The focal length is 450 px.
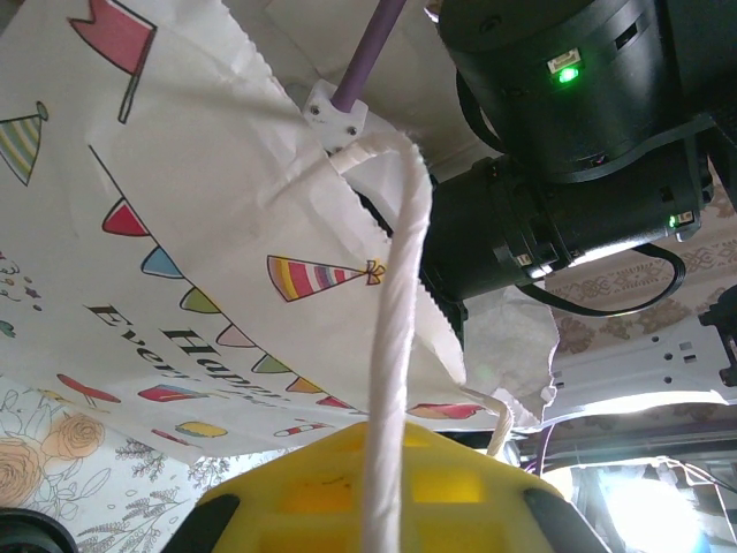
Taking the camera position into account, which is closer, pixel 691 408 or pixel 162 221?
pixel 162 221

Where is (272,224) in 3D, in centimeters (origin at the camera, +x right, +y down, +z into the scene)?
(-2.0, -1.1, 9.1)

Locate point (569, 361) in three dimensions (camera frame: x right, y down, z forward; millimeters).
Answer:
(186, 79, 421)

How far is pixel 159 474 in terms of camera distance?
0.306 meters

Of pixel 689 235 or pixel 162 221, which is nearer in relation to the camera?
pixel 162 221

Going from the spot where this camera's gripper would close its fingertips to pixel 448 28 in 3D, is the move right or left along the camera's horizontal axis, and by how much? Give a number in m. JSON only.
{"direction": "right", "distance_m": 0.020}

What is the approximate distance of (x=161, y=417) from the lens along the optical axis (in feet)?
0.753

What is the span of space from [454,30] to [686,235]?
123 millimetres

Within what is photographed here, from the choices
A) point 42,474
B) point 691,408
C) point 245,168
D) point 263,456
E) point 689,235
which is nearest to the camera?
point 245,168

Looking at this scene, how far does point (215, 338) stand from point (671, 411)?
0.788m

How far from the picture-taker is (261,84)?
77 millimetres

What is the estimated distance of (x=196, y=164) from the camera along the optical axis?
0.281 ft

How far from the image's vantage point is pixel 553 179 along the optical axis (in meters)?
0.150

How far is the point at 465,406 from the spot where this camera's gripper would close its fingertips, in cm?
5.5

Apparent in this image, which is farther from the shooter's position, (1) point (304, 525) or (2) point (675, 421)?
(2) point (675, 421)

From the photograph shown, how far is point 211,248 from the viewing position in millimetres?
99

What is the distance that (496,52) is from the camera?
0.113 meters

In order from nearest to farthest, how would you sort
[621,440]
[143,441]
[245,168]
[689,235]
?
1. [245,168]
2. [689,235]
3. [143,441]
4. [621,440]

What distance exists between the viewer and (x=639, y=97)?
4.91 inches

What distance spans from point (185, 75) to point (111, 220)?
0.038 m

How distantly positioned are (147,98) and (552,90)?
0.098m

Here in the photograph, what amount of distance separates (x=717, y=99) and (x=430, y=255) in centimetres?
11.2

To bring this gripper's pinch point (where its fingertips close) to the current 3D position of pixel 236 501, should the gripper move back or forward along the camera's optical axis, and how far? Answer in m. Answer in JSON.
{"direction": "back", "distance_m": 0.031}

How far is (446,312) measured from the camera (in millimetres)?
210

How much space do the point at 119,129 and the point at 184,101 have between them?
14mm

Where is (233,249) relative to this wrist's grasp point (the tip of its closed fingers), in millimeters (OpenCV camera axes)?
(-32, -40, 4)

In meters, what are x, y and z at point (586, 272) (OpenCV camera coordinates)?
(0.339, -0.008, 0.707)
